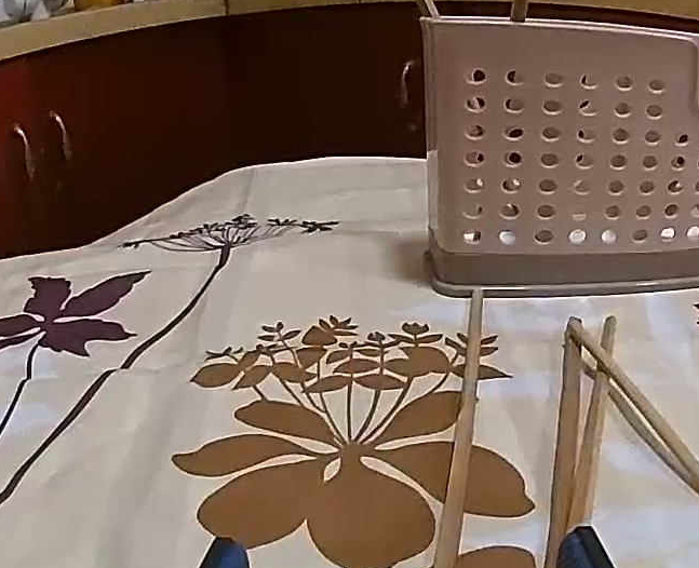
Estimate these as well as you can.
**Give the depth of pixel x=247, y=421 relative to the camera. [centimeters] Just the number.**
26.5

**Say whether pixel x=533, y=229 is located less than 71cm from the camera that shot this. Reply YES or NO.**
YES

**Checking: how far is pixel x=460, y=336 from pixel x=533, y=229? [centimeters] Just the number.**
7.3

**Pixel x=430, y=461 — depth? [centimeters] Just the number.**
23.6

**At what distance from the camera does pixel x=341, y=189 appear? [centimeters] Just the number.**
59.5

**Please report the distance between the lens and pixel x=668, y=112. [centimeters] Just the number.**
31.2

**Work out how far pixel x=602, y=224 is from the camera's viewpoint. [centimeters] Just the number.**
33.8

